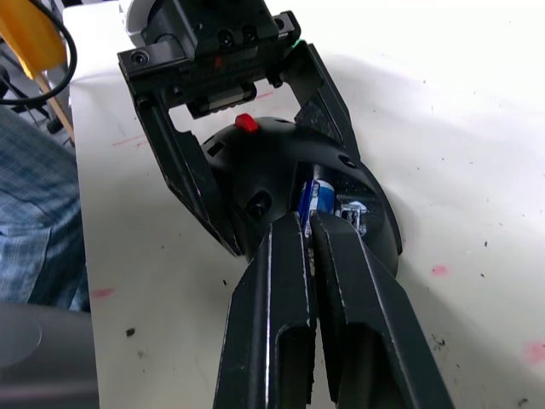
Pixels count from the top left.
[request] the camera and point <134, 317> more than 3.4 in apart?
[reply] Yep
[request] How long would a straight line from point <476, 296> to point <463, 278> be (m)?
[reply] Close to 0.007 m.
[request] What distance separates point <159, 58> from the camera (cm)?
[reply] About 11.8 cm.
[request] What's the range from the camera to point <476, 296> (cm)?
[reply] That's 10.6 cm.
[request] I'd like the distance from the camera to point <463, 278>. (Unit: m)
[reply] I'd say 0.111 m.
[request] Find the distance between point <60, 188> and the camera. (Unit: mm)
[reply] Point <60, 188> sits about 552 mm away.
